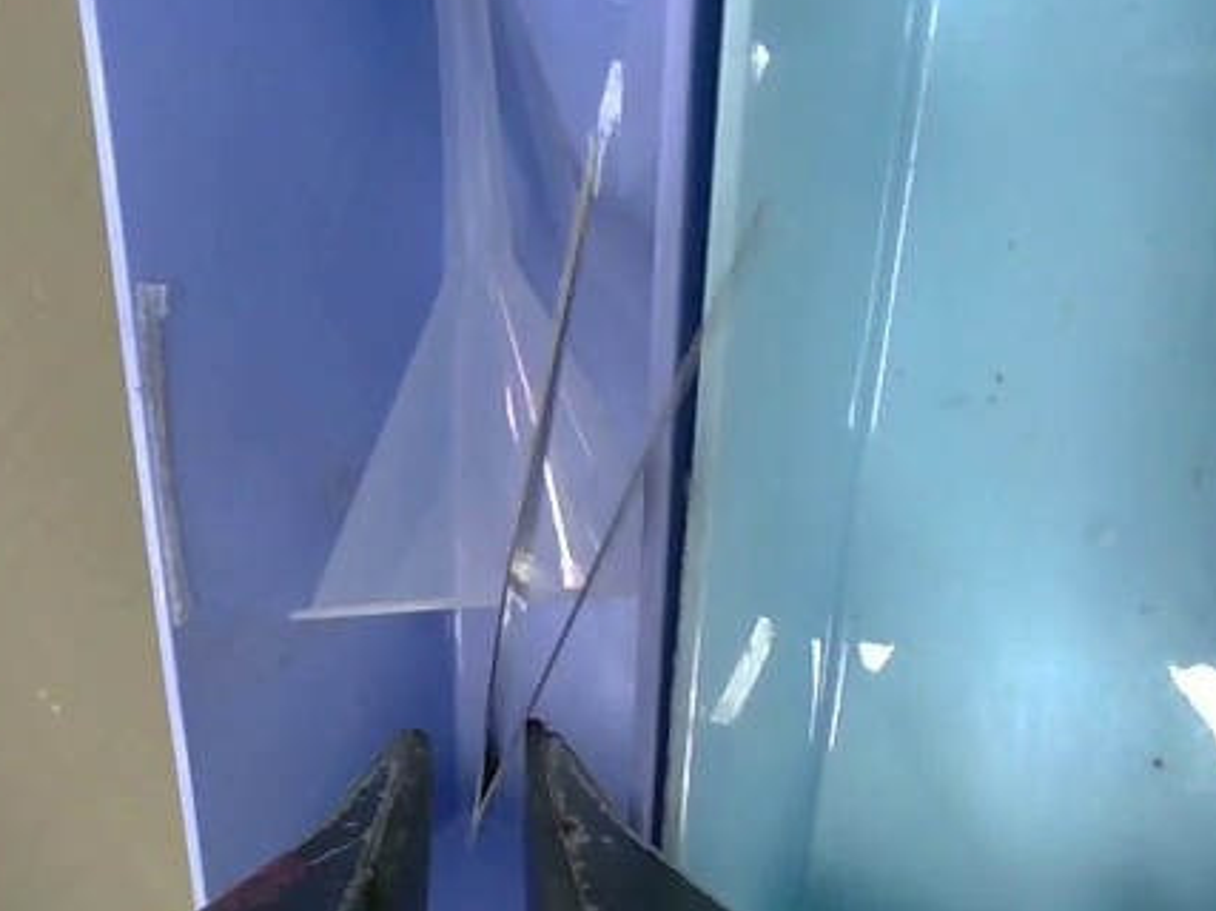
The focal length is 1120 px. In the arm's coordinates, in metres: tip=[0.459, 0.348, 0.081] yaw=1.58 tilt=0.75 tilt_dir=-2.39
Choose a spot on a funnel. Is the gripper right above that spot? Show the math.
Funnel: at (428, 528)
Where the gripper would land: (655, 625)
Gap right in the picture ≈ -0.040 m
Gap up in the picture ≈ 0.014 m
Picture right, in the arm's axes = (cos(yaw), sin(yaw)) = (cos(1.58), sin(1.58)) = (-0.009, 1.000)
Picture up, in the arm's axes = (-sin(yaw), cos(yaw)) = (-1.000, -0.009)
Move = gap right · picture right + gap up · picture up = -0.040 · (-0.009, 1.000) + 0.014 · (-1.000, -0.009) = (-0.014, -0.040) m
Goal = tip + move = (0.459, 0.348) + (-0.014, -0.040) = (0.445, 0.308) m
Length of the move = √((-0.014)² + (-0.040)²) = 0.042 m
Lined up (within 0.02 m)? 0.042 ≥ 0.02, so no
